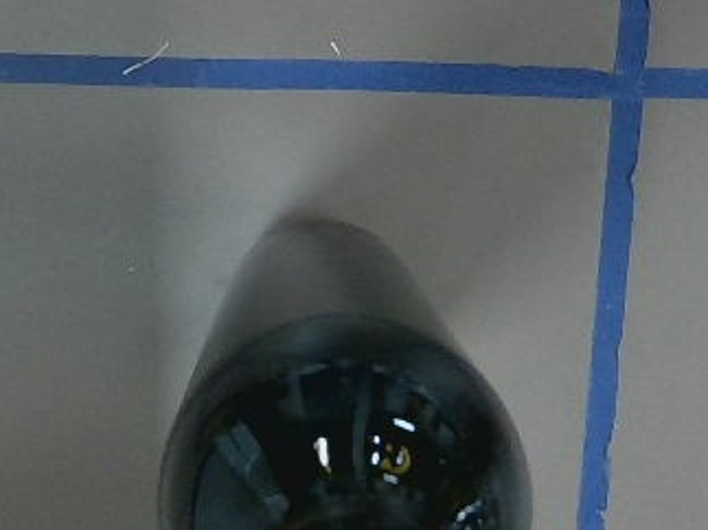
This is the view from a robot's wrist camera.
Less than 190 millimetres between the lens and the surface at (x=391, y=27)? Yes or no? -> no
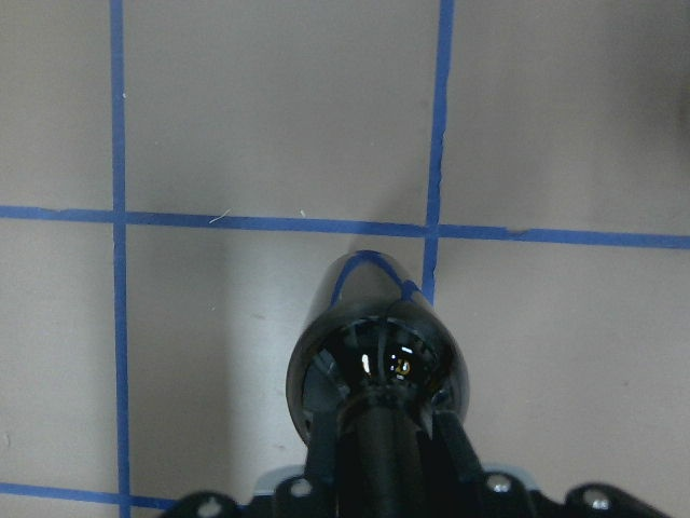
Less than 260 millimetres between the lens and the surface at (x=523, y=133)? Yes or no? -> no
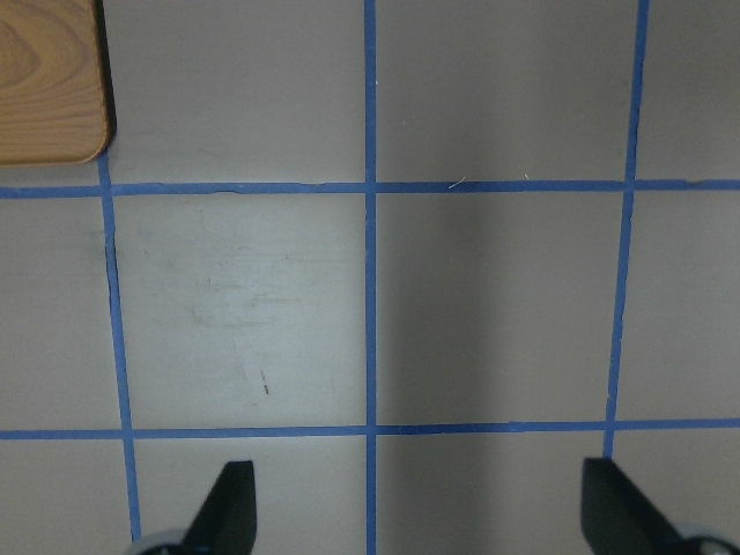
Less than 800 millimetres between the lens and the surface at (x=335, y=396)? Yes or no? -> yes
